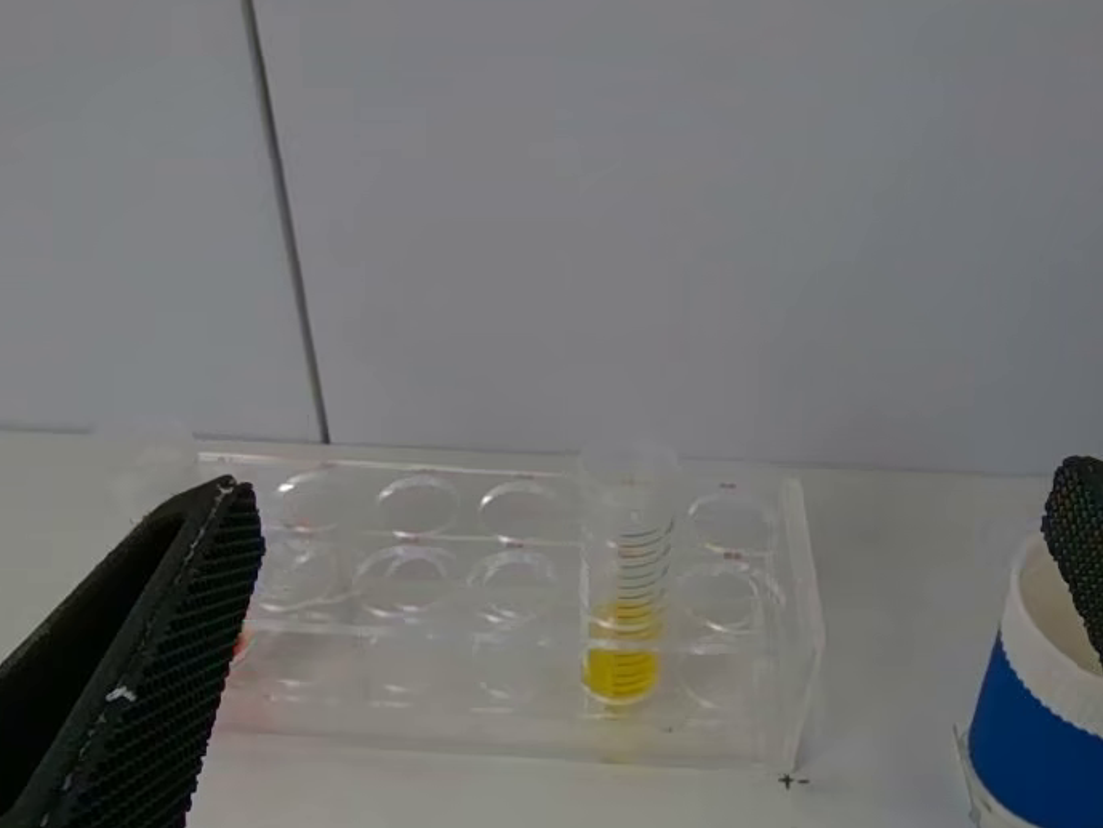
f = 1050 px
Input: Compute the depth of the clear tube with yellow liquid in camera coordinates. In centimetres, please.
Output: About 30.5 centimetres.
